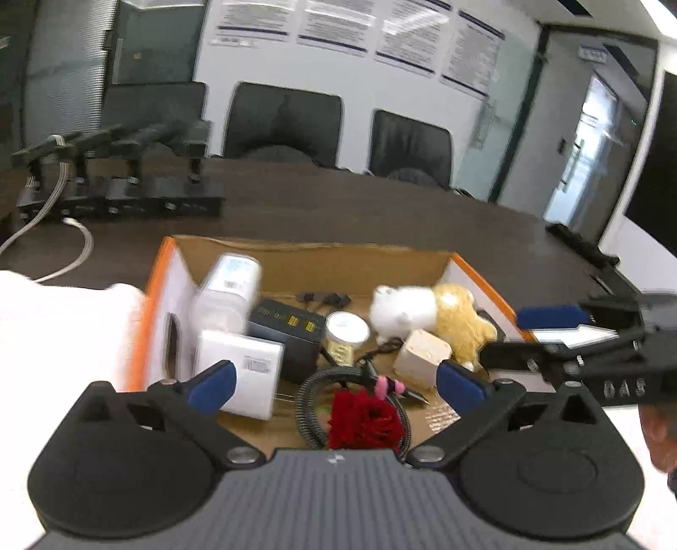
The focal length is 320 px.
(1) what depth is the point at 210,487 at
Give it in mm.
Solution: 46 millimeters
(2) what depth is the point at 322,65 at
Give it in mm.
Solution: 2124 millimeters
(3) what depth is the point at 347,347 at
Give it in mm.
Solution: 276 millimeters
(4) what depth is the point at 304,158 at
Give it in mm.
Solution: 1196 millimeters
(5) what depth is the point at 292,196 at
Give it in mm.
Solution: 587 millimeters
